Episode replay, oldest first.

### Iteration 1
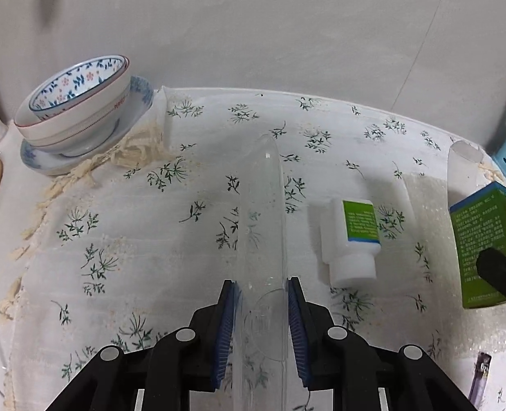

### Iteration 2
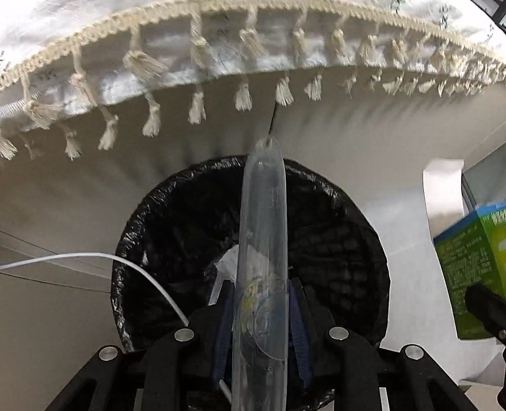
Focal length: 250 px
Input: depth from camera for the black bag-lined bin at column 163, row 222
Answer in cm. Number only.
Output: 25.9
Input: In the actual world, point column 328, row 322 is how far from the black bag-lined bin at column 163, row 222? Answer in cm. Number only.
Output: 21.9
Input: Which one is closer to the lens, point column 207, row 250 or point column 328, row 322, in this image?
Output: point column 328, row 322
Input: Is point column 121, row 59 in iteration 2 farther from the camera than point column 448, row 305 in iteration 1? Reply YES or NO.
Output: NO
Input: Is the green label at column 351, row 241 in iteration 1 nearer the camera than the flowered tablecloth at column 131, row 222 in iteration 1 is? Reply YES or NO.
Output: YES
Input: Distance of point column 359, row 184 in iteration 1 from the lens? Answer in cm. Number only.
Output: 26.1
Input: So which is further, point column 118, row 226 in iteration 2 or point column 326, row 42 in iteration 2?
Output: point column 118, row 226 in iteration 2
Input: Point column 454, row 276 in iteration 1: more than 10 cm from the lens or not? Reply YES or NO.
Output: YES
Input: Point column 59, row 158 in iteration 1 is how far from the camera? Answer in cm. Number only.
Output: 21.6
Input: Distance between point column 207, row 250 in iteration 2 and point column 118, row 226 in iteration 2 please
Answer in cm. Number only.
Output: 15.5
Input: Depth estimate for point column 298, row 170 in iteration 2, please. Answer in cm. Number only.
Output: 27.0
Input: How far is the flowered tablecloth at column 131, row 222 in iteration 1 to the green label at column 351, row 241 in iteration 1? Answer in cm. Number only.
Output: 18.4
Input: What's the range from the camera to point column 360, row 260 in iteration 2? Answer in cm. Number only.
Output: 26.0
